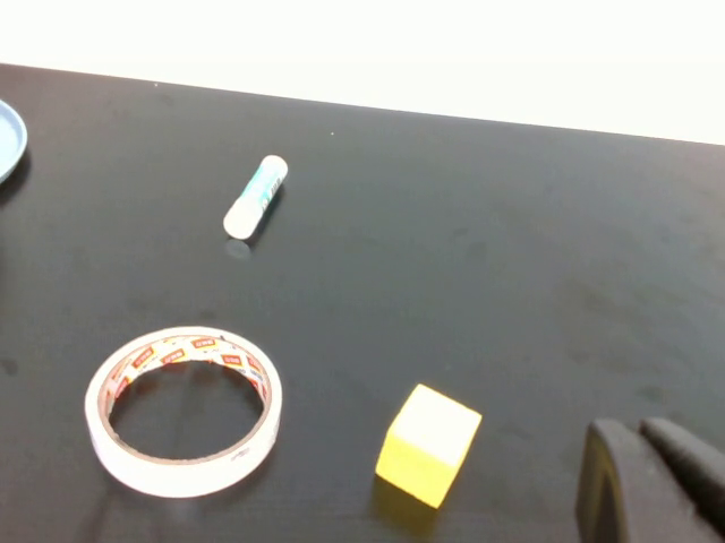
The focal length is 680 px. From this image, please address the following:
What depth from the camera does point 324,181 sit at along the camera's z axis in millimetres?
553

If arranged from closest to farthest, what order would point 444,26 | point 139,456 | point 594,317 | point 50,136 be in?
1. point 139,456
2. point 594,317
3. point 50,136
4. point 444,26

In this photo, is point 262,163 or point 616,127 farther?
point 616,127

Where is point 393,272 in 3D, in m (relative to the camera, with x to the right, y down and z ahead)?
(0.028, -0.006, 0.480)

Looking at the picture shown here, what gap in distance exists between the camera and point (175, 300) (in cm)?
42.9

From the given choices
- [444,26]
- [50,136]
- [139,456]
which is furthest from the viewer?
[444,26]

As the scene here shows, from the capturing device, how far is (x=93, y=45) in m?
0.62

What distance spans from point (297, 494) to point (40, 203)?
0.941 ft

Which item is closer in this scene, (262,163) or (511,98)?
(262,163)

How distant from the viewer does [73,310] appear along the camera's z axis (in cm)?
41.2

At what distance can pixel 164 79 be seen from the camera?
647 millimetres

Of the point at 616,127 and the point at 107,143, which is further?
the point at 616,127

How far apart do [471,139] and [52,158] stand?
360 millimetres

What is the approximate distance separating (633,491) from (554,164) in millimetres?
577

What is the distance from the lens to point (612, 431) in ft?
0.35

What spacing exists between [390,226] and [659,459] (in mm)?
429

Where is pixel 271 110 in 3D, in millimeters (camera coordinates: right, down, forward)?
(-75, -156, 627)

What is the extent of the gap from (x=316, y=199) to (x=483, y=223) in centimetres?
13.3

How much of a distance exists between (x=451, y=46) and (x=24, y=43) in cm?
38.7

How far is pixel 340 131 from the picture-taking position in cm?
61.6

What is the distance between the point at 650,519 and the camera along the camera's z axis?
0.260 ft

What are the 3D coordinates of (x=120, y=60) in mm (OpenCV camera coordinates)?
(-214, -203, 634)

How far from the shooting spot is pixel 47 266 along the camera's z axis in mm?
436
